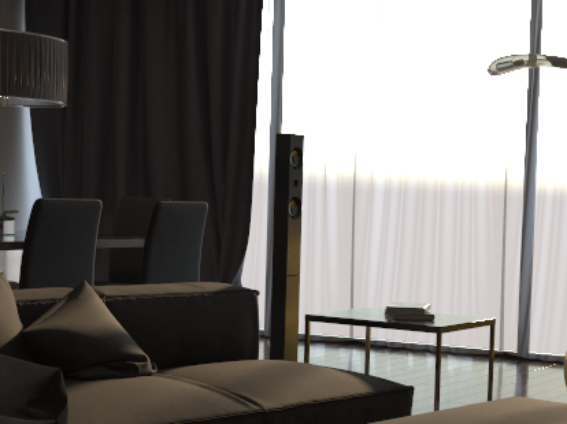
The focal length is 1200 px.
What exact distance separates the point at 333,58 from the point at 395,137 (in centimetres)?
71

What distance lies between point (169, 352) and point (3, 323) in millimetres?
753

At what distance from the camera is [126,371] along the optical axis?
383cm

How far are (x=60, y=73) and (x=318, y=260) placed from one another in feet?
9.06

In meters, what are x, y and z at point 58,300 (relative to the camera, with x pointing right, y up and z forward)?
(-0.72, -0.29, 4.14)

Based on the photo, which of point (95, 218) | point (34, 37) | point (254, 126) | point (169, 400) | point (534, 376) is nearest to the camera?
point (169, 400)

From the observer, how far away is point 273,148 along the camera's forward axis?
859cm

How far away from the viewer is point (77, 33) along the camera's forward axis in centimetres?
919

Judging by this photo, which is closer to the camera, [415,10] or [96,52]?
[415,10]

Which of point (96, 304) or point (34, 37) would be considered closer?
point (96, 304)

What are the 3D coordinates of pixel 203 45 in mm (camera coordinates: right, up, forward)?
(-529, 1150, 8714)

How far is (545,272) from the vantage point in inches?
298

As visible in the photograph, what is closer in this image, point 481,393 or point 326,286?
point 481,393

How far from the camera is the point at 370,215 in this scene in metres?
8.14

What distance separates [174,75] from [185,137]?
0.47m

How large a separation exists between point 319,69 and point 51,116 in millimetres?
2206

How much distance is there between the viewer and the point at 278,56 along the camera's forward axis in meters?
8.58

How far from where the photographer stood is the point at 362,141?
26.9 ft

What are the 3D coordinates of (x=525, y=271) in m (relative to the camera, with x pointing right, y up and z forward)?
(1.53, -0.38, 7.60)

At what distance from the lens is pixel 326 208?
8.31m

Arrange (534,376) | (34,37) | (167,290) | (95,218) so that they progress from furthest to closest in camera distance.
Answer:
(534,376), (34,37), (95,218), (167,290)

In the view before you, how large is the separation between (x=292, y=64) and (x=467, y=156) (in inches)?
58.0

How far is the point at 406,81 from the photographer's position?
810 centimetres
